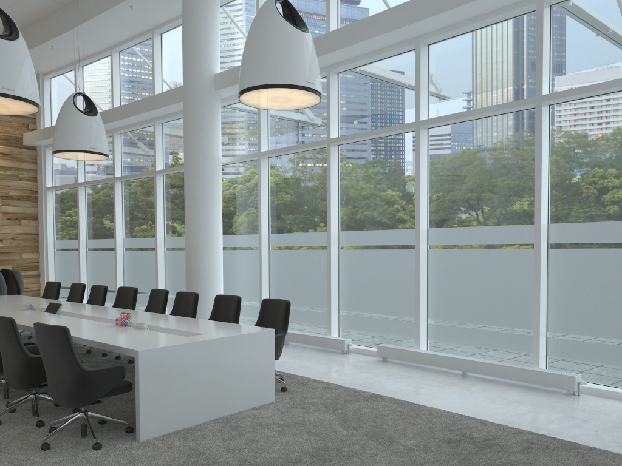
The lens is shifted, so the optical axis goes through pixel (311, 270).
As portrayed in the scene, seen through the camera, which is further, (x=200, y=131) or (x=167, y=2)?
(x=167, y=2)

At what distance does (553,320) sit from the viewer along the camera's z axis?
6036 mm

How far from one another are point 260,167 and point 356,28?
288 cm

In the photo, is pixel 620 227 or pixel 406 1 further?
pixel 406 1

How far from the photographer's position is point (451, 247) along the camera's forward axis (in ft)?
22.7

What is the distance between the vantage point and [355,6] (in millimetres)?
7930

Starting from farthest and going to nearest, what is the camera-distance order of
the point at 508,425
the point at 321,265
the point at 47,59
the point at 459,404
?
the point at 47,59, the point at 321,265, the point at 459,404, the point at 508,425

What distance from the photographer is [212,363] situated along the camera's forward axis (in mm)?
4780

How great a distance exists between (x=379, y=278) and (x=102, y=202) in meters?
8.13

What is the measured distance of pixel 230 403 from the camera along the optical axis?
4946mm

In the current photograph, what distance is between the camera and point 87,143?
28.2 ft

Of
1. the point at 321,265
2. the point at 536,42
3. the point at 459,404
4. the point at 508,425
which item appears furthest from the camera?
the point at 321,265

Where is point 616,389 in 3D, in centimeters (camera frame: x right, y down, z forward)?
(313, 122, 552)

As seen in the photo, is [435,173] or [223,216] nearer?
[435,173]

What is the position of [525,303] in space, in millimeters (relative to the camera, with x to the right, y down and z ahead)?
(2494, 381, 6256)

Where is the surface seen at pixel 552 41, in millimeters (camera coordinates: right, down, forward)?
(2666, -2528, 5949)

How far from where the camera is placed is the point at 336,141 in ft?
26.4

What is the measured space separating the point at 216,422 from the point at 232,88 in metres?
6.34

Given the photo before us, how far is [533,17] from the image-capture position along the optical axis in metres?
6.10

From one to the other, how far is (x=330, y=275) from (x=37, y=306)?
425cm

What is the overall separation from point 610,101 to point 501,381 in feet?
10.5

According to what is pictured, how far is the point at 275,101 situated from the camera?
5.65 meters

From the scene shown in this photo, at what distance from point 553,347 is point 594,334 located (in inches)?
19.1
